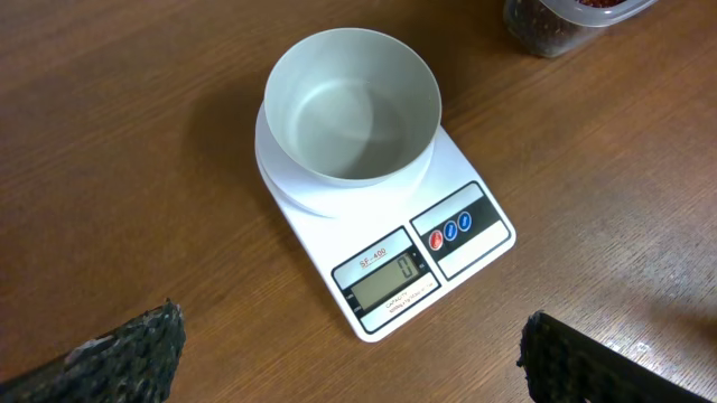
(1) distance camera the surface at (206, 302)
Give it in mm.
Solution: approximately 281 mm
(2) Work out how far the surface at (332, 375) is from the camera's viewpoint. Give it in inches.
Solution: approximately 10.6 in
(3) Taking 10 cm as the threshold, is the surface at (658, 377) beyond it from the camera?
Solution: no
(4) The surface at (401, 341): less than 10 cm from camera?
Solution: no
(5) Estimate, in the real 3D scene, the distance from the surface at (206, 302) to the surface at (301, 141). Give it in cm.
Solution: approximately 14.5 cm
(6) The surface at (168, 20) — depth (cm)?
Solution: approximately 36.2 cm
